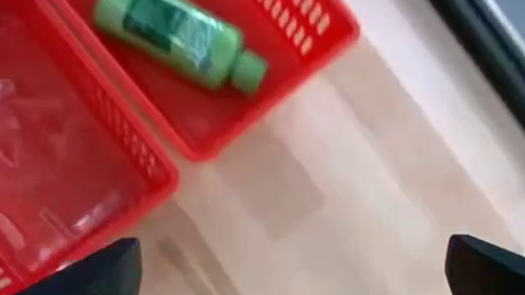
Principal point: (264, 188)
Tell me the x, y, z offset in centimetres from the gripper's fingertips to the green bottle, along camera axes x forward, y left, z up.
(13.5, 7.4, 11.1)

